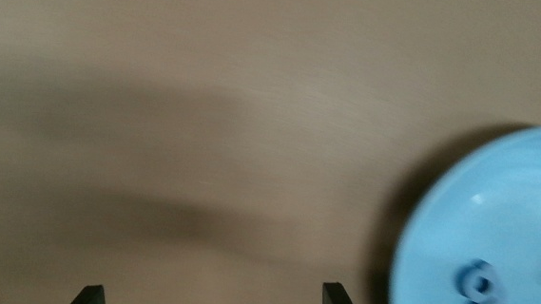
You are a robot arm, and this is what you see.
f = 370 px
To point straight at the blue plate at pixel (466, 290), the robot's hand shifts in its camera picture down.
The side-to-side move that centers the gripper on the blue plate is 162 millimetres right.
The fingertips would draw even with the blue plate after a forward move of 72 millimetres.
